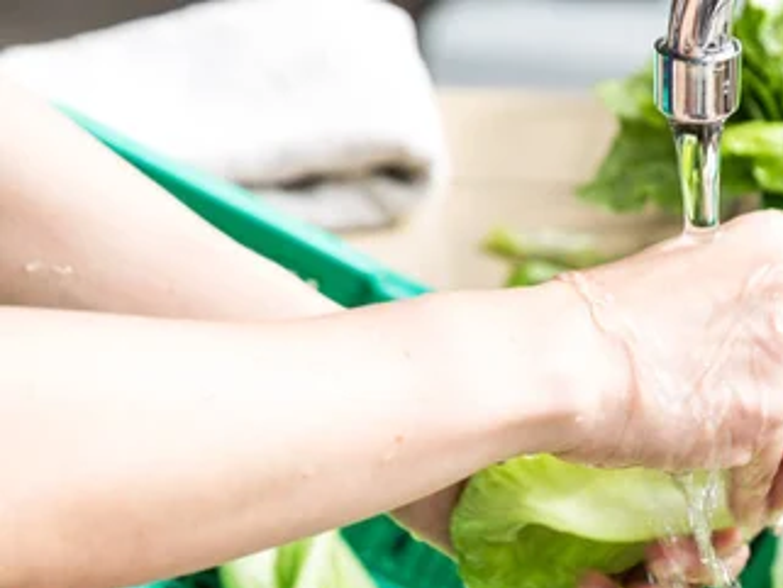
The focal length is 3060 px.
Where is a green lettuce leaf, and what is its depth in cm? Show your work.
Position in the image: (564, 525)
Opposite edges: (454, 550), (723, 491)
Span in the image = sqrt((723 - 454)^2 + (550 - 491)^2) = 275 px
Real span: about 10.0 cm
Distance from the camera = focal length * real span / span in the image = 3060 * 10.0 / 275 = 111.3 cm
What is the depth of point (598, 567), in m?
1.150
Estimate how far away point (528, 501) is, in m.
1.101
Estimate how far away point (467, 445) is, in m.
0.900
